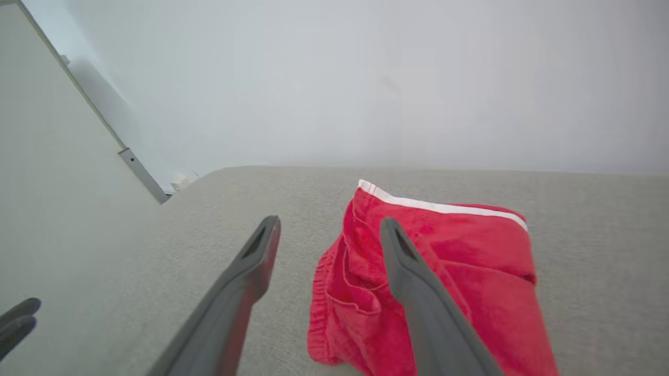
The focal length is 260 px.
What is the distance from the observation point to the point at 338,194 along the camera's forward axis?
1.146ft

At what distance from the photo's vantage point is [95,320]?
1.018 feet

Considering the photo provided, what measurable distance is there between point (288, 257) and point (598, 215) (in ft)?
0.978

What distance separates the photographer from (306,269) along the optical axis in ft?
0.852

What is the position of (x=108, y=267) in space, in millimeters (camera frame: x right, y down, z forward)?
(-363, 130, 403)

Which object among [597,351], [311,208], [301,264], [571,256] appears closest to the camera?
[597,351]

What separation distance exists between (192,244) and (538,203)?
0.424m

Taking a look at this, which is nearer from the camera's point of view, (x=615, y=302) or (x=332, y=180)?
(x=615, y=302)

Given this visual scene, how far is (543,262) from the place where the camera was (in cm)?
20.0

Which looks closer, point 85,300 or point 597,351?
point 597,351

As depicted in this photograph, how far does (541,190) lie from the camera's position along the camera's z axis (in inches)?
10.50

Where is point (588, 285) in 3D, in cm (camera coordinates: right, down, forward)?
(18.4, 7.1, 17.7)

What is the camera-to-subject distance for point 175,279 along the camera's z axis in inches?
12.45

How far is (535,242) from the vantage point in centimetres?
21.5

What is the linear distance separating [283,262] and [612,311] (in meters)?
0.266

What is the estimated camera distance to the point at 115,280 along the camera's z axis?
0.364 metres

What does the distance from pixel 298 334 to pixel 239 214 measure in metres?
0.219

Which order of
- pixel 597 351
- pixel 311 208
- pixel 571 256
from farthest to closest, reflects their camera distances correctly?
pixel 311 208 > pixel 571 256 > pixel 597 351

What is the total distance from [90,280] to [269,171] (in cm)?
33.0

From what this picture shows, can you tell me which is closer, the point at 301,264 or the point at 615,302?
the point at 615,302

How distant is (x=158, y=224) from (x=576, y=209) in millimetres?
592

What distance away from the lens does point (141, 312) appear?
293 millimetres

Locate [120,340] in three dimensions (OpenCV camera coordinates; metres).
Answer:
(-0.235, 0.170, 0.273)
